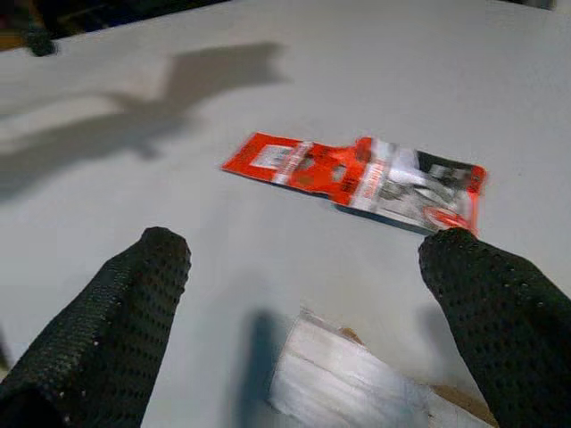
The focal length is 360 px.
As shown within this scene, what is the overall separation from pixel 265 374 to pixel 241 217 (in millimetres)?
86

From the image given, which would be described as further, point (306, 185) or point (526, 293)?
point (306, 185)

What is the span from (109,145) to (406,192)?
19.9cm

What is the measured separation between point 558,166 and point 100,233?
26.9 centimetres

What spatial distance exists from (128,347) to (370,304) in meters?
0.111

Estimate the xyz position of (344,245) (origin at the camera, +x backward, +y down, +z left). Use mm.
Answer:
(-181, 18, -31)

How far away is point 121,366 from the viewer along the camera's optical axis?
0.063 m

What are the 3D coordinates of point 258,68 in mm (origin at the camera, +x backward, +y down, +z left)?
(-341, -135, 23)

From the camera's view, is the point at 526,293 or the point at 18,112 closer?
the point at 526,293

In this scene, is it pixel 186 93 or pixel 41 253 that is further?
pixel 186 93

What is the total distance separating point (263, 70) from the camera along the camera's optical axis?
0.337 m

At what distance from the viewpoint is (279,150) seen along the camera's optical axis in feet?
0.797

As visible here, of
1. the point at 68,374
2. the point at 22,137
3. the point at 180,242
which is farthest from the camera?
the point at 22,137

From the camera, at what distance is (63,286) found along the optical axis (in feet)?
0.542

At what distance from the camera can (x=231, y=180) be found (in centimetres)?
22.1

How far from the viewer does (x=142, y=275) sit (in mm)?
72

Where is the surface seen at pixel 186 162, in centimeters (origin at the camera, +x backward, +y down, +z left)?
(-23.2, -3.1, 6.2)

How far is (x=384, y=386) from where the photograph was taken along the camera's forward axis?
0.387ft

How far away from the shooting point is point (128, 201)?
8.12 inches

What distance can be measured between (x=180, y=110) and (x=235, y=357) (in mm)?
205

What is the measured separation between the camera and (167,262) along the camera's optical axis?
0.278 ft

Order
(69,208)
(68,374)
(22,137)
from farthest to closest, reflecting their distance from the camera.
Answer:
(22,137) → (69,208) → (68,374)

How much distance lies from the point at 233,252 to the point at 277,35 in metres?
0.319
